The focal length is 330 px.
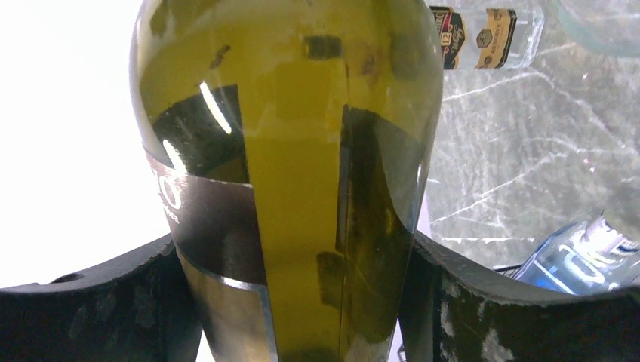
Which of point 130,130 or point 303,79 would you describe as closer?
point 303,79

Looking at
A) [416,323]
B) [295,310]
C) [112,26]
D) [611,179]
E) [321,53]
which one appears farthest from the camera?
[112,26]

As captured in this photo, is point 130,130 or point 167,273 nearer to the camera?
point 167,273

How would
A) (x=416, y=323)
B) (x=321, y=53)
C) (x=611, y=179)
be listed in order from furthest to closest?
(x=611, y=179)
(x=416, y=323)
(x=321, y=53)

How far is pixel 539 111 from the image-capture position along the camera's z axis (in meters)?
0.38

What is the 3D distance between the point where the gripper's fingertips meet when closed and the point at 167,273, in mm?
70

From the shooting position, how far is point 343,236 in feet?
0.21

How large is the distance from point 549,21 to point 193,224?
1.455 ft

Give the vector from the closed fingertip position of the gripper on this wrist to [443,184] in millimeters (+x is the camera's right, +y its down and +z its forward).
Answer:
(232, -15, 443)

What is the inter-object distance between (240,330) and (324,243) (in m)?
0.04

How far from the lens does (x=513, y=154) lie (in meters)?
0.42

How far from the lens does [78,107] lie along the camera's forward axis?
52.0 centimetres

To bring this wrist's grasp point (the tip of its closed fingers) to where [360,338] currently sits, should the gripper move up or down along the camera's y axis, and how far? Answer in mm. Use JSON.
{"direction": "down", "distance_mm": 24}

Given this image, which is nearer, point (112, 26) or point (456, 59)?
point (456, 59)

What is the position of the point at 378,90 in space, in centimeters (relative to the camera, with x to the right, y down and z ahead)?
(1.0, -1.6, 5.6)

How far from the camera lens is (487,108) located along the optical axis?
462mm

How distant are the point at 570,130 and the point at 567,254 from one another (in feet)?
0.45

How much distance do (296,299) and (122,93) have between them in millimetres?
584

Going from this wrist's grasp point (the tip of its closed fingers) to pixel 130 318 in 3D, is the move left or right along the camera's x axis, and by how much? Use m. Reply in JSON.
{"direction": "left", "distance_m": 0.037}

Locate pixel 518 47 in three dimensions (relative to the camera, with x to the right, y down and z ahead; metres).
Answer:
(0.226, -0.154, 0.366)

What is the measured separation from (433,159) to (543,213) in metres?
0.25

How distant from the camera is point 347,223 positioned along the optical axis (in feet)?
0.21

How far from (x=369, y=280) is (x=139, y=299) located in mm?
54

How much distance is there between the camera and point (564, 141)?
0.35m

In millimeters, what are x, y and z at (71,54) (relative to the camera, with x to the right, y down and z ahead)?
(-392, -204, 510)

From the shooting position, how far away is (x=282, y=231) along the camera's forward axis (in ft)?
0.20

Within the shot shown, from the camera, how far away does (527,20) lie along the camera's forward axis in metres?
0.36
